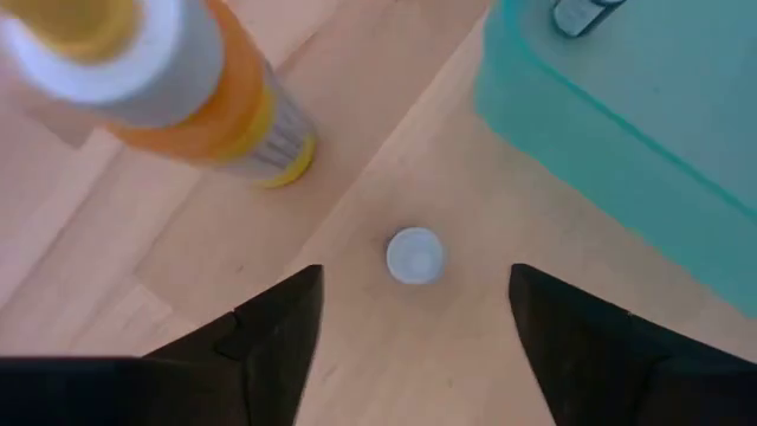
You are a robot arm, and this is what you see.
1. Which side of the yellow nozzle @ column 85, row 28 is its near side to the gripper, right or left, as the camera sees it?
Right
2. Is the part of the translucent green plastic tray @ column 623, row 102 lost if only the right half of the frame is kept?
No
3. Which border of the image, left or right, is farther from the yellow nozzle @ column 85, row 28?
Right
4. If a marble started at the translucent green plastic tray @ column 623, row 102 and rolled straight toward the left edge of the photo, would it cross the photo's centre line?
Yes
